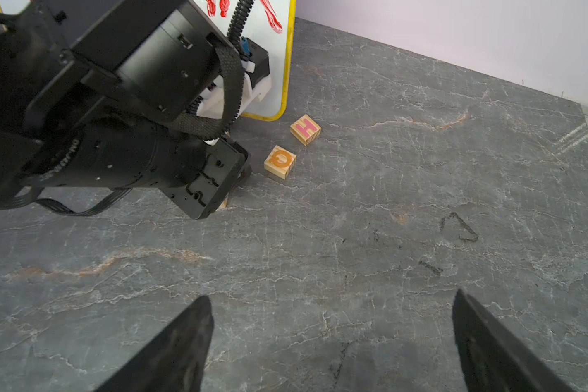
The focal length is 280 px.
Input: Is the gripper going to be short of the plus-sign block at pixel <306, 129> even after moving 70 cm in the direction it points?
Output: Nope.
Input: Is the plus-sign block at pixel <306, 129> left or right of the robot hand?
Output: left
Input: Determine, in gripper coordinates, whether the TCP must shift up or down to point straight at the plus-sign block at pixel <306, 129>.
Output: Down.
